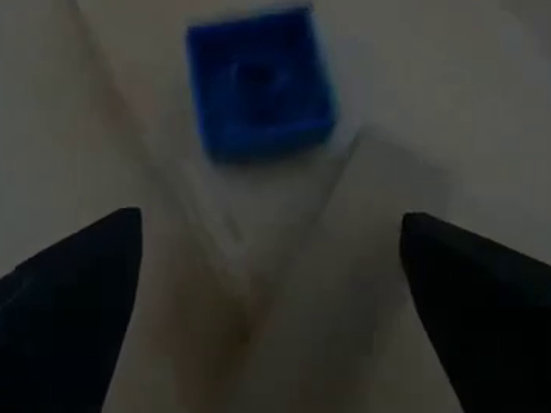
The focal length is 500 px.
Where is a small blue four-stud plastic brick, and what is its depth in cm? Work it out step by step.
Pixel: (261, 91)
Edges: (193, 98), (327, 74)
Size in pixels = √((327 − 193)² + (98 − 74)²) = 136 px
Actual size ≈ 3.4 cm
Depth = focal length × actual size ÷ size in pixels = 500 × 3.4 ÷ 136 = 12.5 cm
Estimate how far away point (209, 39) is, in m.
0.131
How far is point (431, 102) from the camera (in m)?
0.144
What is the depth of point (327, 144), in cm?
14.2
